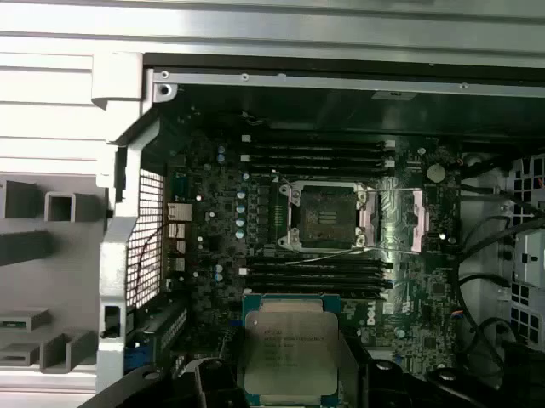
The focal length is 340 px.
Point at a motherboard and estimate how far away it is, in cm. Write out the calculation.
Location: (349, 216)
Edge pixels: (169, 244), (453, 257)
Apparent size = sqrt((453 - 169)^2 + (257 - 244)^2) = 284 px
Real size: about 30.3 cm
Distance from the camera = focal length * real size / apparent size = 340 * 30.3 / 284 = 36.3 cm
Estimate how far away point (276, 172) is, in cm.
36.2
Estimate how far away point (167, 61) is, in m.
0.220
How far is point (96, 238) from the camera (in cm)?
37.0
